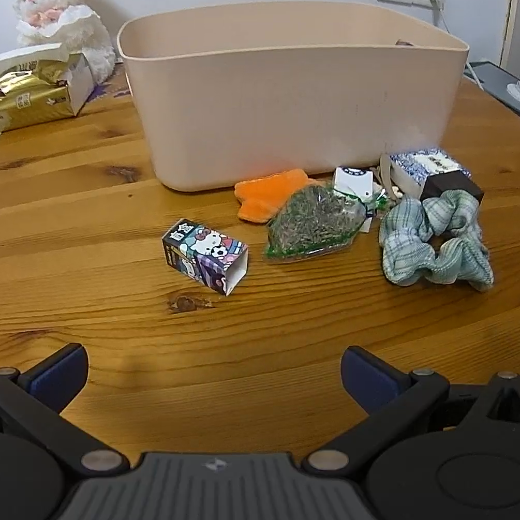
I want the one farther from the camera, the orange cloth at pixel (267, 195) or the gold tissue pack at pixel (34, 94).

gold tissue pack

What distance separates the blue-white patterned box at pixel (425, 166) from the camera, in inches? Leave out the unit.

10.7

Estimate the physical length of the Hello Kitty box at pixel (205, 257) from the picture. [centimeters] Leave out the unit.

5.5

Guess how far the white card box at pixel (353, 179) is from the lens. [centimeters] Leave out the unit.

27.8

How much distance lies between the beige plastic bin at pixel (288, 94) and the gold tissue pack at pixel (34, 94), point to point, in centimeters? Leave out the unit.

34.0

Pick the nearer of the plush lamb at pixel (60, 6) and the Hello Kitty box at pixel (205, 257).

Hello Kitty box

